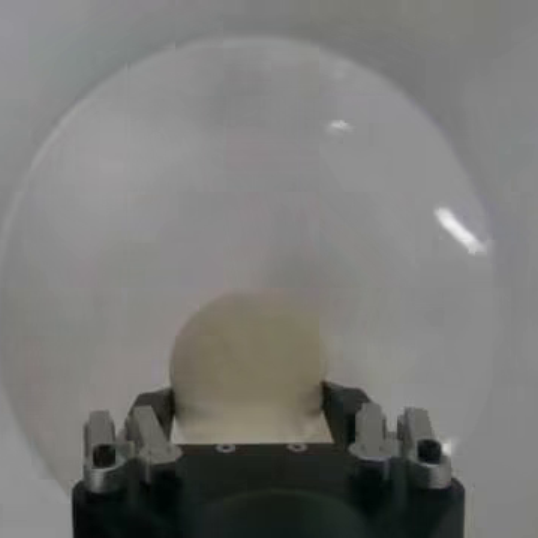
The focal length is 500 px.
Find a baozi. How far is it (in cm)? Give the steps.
Location: (246, 345)
Endpoints: (169, 371), (325, 365)
Size in pixels = sqrt((325 - 169)^2 + (371 - 365)^2) = 156 px
Real size: about 7.1 cm
Depth = focal length * real size / size in pixels = 500 * 7.1 / 156 = 22.8 cm
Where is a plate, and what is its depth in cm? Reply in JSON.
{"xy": [239, 152], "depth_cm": 29.9}
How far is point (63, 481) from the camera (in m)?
0.278
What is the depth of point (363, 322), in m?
0.326
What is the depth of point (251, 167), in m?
0.303
